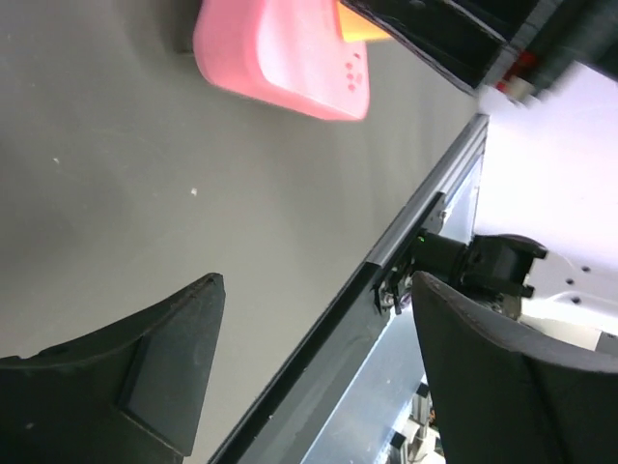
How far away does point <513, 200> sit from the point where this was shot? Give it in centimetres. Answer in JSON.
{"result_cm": 73.4}

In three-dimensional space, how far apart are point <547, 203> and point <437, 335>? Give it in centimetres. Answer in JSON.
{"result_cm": 71.2}

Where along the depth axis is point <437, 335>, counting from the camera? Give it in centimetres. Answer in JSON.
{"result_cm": 11.5}

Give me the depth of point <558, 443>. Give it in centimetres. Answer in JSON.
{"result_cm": 6.1}

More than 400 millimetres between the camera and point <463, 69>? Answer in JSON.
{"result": false}

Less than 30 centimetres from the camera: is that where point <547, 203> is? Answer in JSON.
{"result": false}

